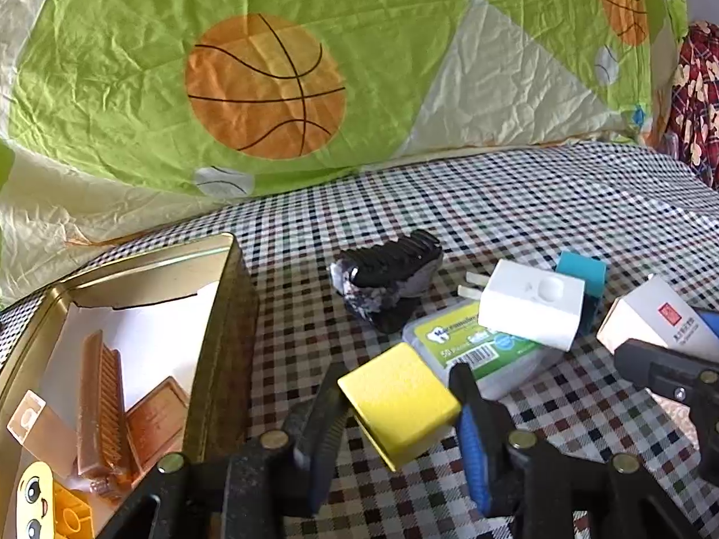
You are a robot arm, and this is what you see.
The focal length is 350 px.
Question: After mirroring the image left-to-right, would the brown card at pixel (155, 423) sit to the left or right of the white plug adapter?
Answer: right

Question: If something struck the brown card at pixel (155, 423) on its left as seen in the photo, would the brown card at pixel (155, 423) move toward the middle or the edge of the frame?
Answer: the middle

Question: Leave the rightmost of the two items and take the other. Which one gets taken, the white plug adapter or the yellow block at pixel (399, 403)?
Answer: the yellow block

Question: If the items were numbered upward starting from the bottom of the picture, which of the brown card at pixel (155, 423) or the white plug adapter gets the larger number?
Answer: the white plug adapter

